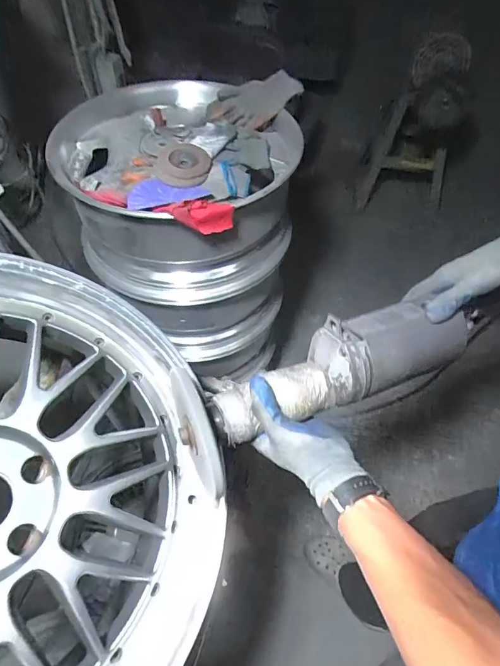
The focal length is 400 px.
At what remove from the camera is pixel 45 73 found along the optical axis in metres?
0.993

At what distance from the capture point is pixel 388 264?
5.855 ft

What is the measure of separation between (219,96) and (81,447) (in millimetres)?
778

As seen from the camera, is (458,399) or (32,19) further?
(458,399)

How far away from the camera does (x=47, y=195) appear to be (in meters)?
0.935

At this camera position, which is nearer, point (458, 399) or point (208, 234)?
point (208, 234)

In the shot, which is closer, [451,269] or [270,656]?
[451,269]

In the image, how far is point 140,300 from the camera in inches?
33.11

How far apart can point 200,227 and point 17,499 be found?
1.533ft

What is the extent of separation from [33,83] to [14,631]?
1160mm

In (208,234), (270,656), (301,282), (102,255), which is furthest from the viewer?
(301,282)

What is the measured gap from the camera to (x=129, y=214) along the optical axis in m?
0.661

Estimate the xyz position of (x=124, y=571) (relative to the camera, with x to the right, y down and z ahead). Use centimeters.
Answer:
(-13.5, 25.7, 42.6)

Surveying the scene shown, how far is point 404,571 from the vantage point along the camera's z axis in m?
0.316

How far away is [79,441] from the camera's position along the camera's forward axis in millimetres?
435

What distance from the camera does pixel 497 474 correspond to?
3.888 ft

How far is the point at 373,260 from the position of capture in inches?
69.71

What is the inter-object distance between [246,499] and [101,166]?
0.960 m

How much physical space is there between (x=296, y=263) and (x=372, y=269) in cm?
37.2

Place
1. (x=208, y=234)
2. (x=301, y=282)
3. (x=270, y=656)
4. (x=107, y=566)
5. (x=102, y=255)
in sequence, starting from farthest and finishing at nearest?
1. (x=301, y=282)
2. (x=270, y=656)
3. (x=102, y=255)
4. (x=208, y=234)
5. (x=107, y=566)

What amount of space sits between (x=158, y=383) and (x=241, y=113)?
1.984ft

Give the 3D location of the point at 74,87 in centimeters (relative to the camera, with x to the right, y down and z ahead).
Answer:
(-45.8, -64.3, 103.6)

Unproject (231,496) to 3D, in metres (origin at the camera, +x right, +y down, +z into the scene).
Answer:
(-0.055, 0.484, 1.173)
